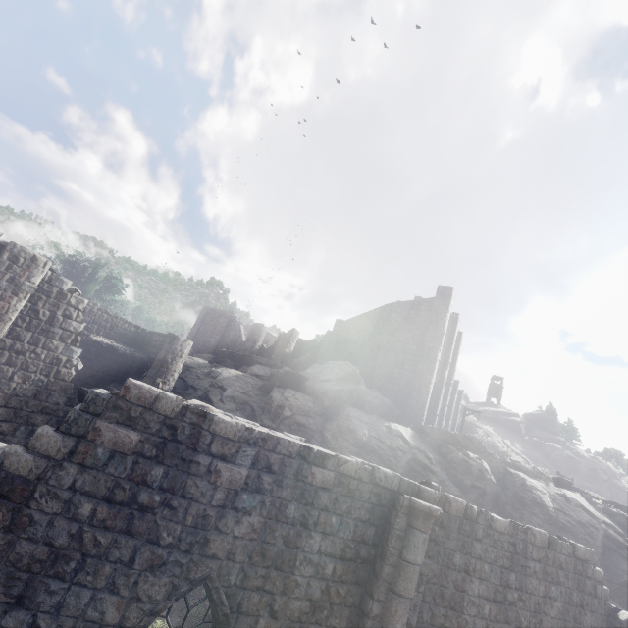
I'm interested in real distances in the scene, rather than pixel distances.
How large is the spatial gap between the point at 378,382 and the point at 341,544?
20.9 metres

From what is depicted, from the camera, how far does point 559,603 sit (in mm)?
9320

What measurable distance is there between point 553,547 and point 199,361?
25366 mm

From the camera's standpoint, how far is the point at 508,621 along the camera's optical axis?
334 inches

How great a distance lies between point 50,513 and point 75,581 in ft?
3.88

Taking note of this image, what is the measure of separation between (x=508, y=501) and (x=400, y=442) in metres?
6.86

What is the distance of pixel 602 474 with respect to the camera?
54.8 metres

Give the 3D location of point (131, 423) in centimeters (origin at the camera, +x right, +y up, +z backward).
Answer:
(-340, -204, -586)

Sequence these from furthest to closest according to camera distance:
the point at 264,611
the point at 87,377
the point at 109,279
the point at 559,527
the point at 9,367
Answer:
the point at 109,279 → the point at 87,377 → the point at 559,527 → the point at 9,367 → the point at 264,611

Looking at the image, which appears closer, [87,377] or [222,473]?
[222,473]

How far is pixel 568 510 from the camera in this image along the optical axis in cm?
1764

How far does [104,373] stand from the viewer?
22594 mm

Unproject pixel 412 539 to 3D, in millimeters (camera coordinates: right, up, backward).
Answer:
(2249, -5135, -7160)

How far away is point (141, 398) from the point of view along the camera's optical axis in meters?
5.95

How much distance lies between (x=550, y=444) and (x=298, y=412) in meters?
69.1

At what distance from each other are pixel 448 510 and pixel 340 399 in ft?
42.8

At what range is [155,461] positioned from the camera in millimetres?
5895

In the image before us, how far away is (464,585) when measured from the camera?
8164 millimetres

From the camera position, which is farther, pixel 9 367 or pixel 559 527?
pixel 559 527

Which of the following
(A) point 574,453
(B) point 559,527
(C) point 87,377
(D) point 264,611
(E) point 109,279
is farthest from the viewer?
(A) point 574,453

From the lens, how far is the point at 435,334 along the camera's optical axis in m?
26.7

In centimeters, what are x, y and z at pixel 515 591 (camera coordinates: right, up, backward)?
(562, -772, -875)
